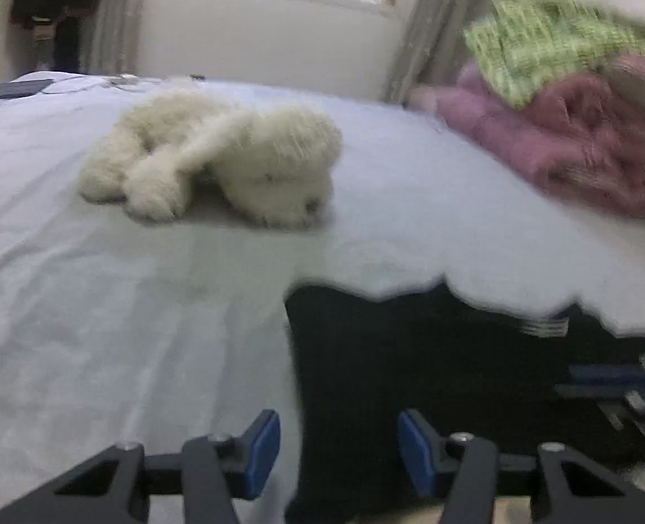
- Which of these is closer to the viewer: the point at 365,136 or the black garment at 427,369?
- The black garment at 427,369.
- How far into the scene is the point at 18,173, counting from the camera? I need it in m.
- Roughly 0.43 m.
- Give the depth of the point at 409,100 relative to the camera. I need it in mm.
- Roughly 2063 mm.
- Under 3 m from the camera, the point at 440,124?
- Yes.
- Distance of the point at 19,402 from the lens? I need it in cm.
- Roughly 17 cm.
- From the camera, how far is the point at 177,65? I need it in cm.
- Roughly 213 cm.
